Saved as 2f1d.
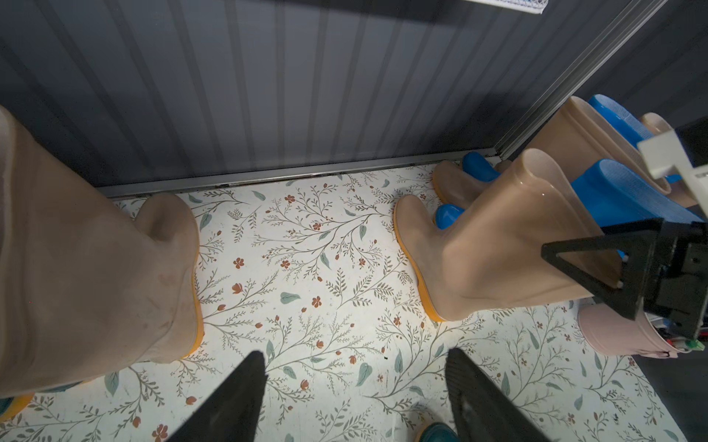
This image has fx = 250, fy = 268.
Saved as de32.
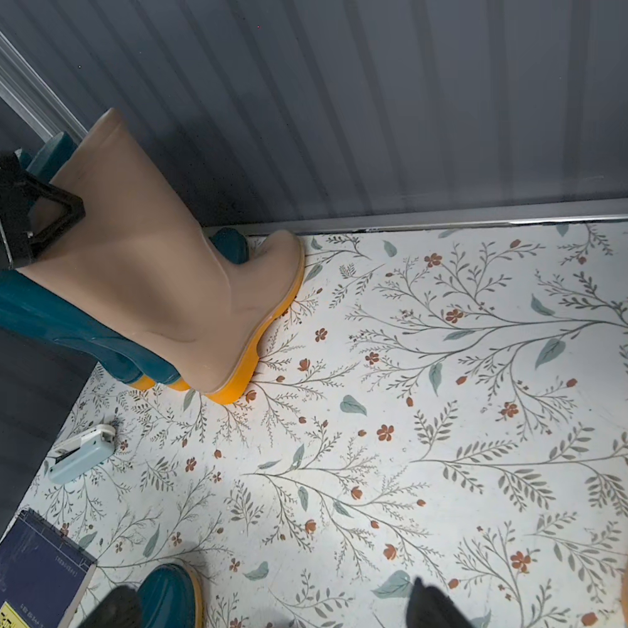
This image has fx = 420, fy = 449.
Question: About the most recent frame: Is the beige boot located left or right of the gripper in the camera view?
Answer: Left.

